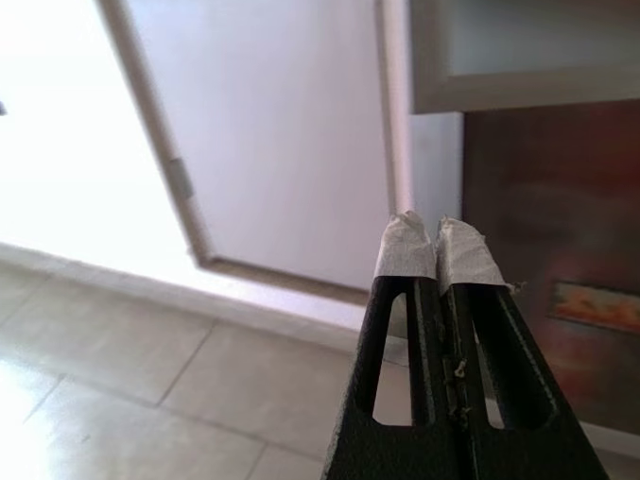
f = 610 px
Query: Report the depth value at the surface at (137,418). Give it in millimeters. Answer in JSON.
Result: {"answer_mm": 1520}
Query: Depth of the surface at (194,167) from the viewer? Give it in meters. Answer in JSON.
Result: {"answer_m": 1.415}
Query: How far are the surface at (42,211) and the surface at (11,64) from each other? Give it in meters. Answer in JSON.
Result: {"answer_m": 0.479}
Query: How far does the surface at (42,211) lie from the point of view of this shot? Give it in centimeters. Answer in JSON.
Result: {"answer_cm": 175.7}
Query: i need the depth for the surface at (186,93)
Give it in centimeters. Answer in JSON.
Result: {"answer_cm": 127.4}
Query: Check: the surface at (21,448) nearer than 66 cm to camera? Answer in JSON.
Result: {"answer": false}
